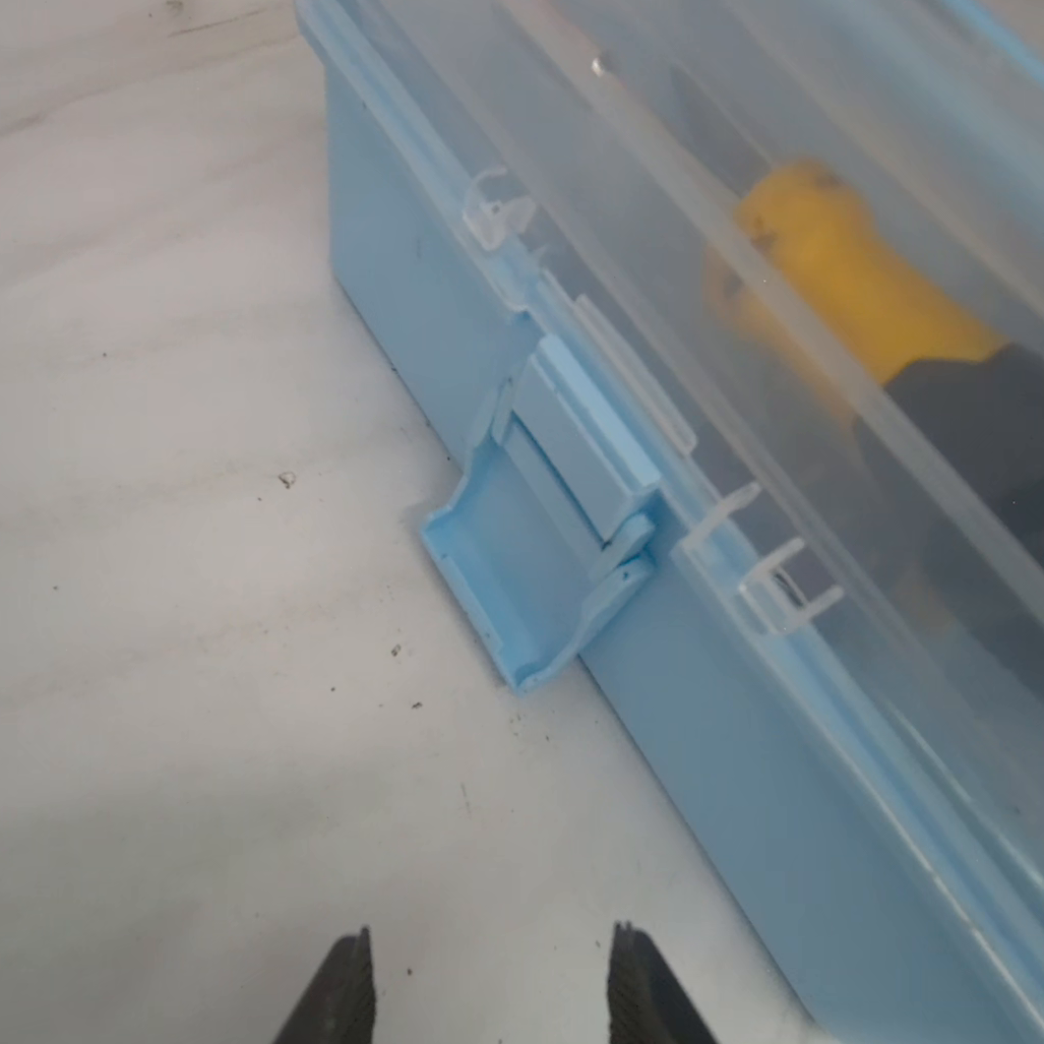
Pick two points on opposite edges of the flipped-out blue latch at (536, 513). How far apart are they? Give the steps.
Physical span ≈ 4.5 cm
Endpoints: (476, 432), (613, 615)
Span in pixels = sqrt((613 - 476)^2 + (615 - 432)^2) = 229 px
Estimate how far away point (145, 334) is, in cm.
18.9
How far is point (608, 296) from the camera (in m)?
0.116
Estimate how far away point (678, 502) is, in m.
0.107
